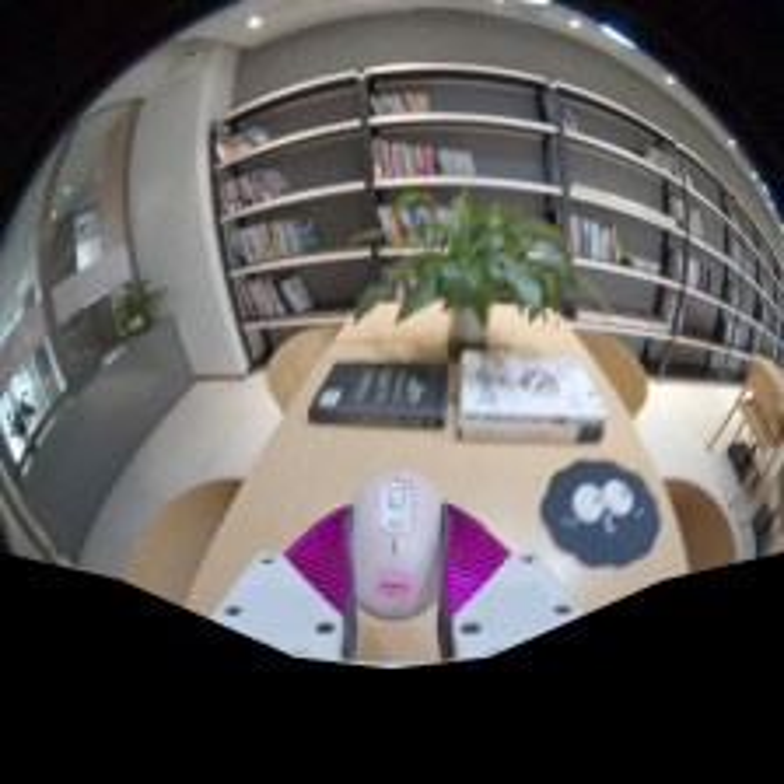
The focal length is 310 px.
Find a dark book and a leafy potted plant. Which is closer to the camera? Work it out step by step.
Dark book: pixel (386, 397), depth ≈ 55.6 cm
Leafy potted plant: pixel (481, 260), depth ≈ 48.6 cm
Comparison: 48.6 < 55.6
Closer to the camera: leafy potted plant
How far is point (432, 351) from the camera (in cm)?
75.0
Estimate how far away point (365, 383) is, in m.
0.601
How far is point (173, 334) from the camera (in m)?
2.010
